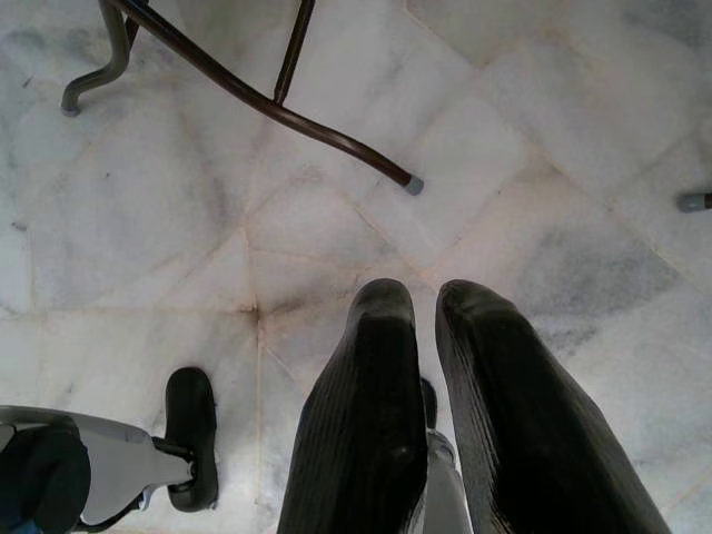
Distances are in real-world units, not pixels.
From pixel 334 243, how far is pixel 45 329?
0.499 meters

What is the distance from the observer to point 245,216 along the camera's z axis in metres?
0.722

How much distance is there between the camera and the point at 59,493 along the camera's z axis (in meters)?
0.326

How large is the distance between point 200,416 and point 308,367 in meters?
0.166

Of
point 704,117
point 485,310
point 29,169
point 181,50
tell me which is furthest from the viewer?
point 29,169

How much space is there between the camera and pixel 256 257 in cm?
70.5

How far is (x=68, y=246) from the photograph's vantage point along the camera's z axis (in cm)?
75.8

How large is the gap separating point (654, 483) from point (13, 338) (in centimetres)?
97.7

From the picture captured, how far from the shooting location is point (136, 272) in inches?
28.72

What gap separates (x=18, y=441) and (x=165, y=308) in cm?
40.5

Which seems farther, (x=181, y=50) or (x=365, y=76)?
(x=365, y=76)

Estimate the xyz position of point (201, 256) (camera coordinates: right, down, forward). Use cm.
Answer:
(-24.7, -1.2, 71.8)

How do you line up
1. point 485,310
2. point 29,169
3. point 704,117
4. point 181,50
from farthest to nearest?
point 29,169
point 704,117
point 181,50
point 485,310

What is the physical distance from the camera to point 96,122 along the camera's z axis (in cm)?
80.6

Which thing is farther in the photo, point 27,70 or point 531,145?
point 27,70

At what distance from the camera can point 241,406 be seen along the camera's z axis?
0.661m

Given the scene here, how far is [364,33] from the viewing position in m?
0.761

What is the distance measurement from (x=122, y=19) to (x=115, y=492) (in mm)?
520

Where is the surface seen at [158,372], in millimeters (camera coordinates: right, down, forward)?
(-305, 167, 690)

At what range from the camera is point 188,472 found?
1.948ft

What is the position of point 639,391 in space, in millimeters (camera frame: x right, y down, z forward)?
(379, 170, 599)

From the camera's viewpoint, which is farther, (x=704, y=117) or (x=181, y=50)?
(x=704, y=117)

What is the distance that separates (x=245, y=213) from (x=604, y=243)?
0.544 metres
